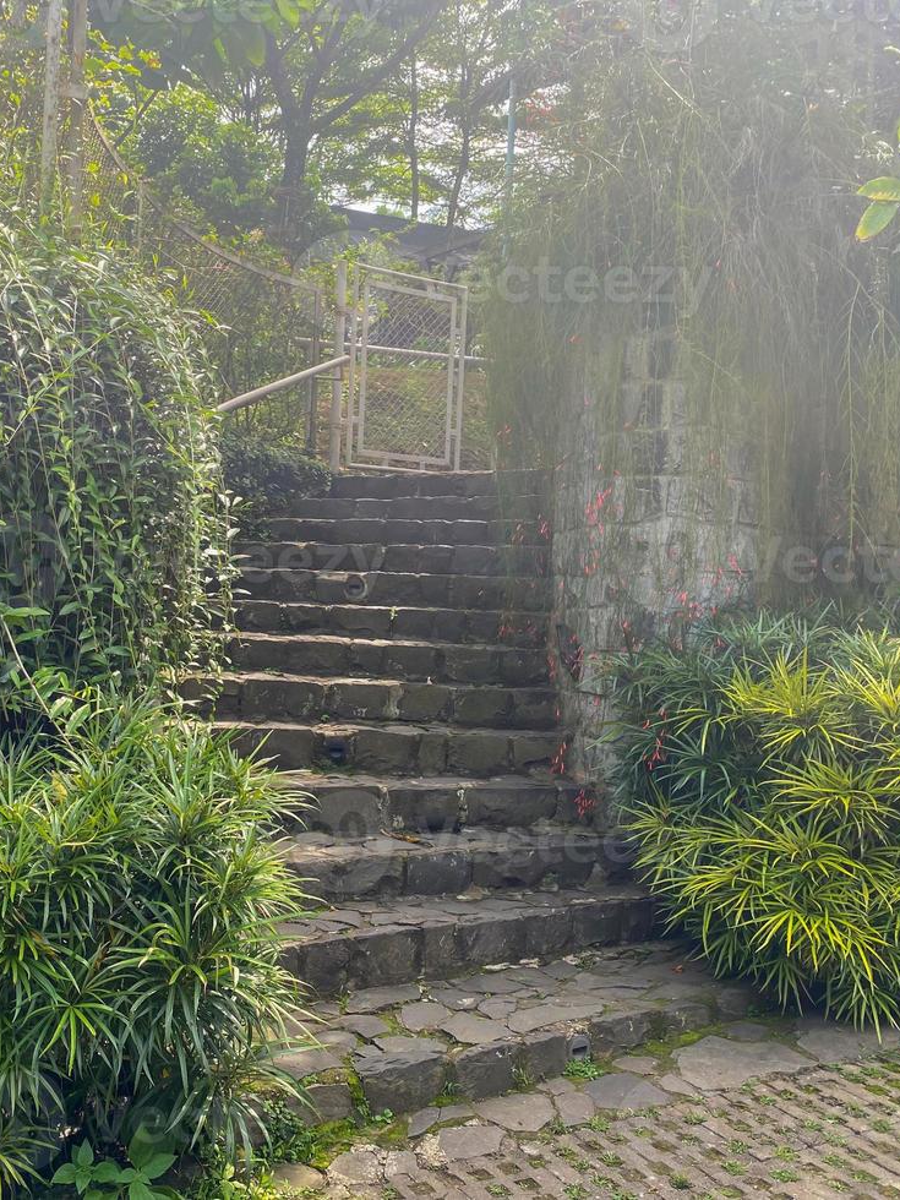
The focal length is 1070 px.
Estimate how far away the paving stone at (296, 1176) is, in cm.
249.2
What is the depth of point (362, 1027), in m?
2.967
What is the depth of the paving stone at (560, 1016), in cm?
312.9
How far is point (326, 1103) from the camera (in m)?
2.682
